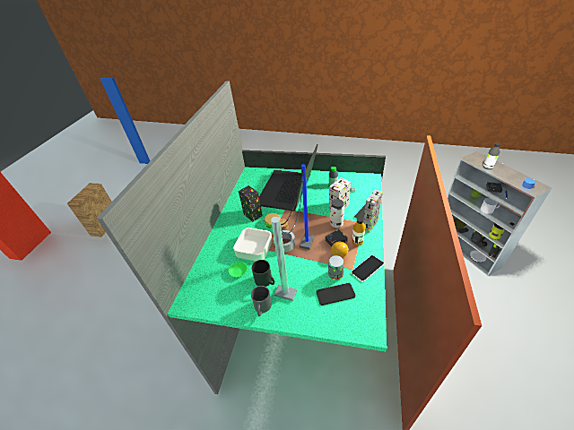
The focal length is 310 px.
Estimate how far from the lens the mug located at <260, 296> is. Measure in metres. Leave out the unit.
1.29

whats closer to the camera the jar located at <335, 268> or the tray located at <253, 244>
jar

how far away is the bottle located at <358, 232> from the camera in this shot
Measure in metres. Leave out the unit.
1.41

